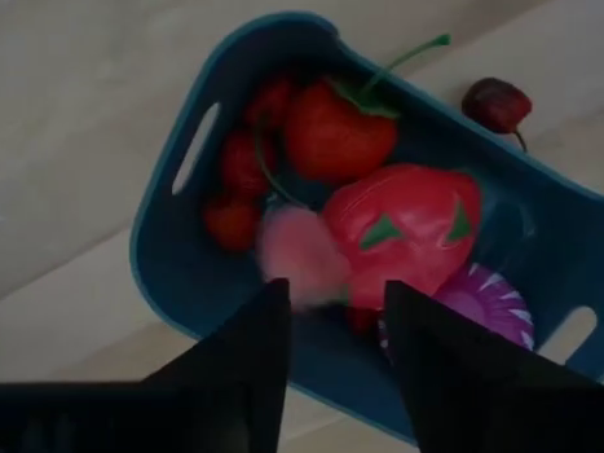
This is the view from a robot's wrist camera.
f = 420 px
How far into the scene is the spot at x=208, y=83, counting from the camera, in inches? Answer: 4.6
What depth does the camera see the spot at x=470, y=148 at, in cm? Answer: 15.7
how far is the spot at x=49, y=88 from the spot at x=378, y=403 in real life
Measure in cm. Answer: 18.5
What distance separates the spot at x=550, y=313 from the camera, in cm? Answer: 16.1
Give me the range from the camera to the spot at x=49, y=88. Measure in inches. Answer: 6.9
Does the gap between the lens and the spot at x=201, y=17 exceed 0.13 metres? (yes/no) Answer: Yes
